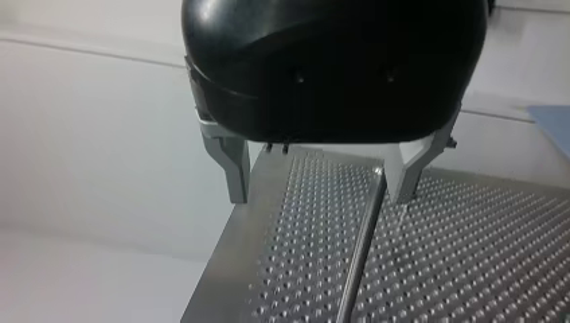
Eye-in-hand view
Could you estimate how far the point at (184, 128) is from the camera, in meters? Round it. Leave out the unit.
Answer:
1.26
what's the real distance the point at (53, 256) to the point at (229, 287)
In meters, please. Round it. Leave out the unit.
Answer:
1.24
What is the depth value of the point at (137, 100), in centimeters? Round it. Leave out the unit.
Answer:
124
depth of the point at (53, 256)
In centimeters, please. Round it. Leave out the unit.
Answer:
137
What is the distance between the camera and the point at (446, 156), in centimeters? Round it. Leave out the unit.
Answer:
124
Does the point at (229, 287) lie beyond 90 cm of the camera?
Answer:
No.
